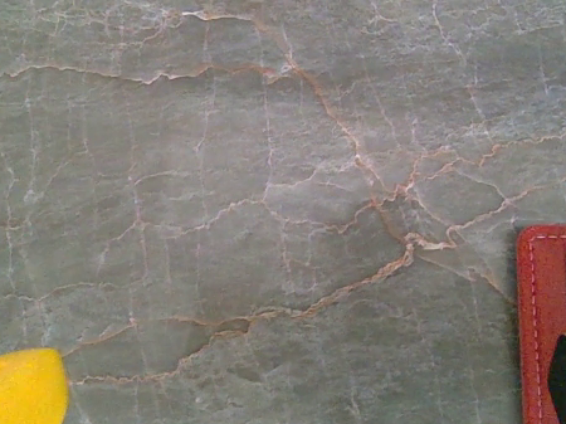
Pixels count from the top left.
In this picture, the red card holder at pixel (x=545, y=307) is left of the gripper or right?
right
how far do I still have to push forward to be even with the red card holder at pixel (x=545, y=307)
38 millimeters
